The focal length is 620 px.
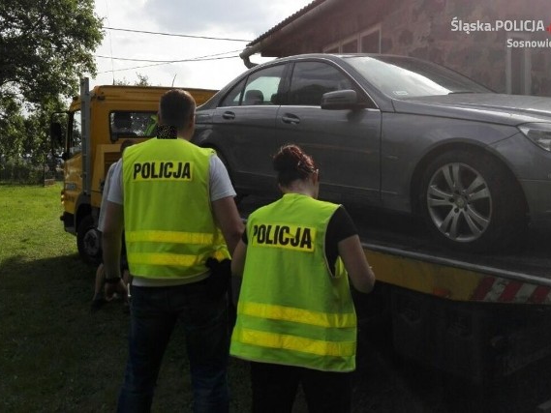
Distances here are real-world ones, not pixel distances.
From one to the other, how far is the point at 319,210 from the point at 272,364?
661 millimetres

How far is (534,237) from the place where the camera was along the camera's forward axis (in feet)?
11.1

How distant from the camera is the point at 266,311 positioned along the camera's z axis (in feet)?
8.38

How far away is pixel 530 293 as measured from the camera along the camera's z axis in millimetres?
2828

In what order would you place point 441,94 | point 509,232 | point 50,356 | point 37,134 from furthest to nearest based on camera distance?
point 37,134 → point 50,356 → point 441,94 → point 509,232

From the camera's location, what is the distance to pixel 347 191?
4.20 metres

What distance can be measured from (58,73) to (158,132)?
2643 cm

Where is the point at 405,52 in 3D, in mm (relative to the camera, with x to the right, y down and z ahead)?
(1838, -2182, 8791)

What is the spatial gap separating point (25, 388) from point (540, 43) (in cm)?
742

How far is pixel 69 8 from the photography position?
89.3ft

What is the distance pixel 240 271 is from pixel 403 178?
1512 millimetres

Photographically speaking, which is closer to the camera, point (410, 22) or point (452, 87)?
point (452, 87)

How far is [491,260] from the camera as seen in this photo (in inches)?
125

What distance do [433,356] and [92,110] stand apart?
6.27 meters

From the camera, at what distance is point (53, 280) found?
8.58m

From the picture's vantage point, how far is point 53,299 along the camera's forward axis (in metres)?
7.43

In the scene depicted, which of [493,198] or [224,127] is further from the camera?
[224,127]

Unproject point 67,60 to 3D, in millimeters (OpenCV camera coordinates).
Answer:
(-9377, -6585, 27737)

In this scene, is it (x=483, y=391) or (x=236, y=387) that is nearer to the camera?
(x=483, y=391)

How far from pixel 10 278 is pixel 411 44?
258 inches

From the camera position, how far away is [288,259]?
8.23 ft

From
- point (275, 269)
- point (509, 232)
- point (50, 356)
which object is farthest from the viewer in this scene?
point (50, 356)

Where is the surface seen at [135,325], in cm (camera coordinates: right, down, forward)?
(-69, 58, 302)
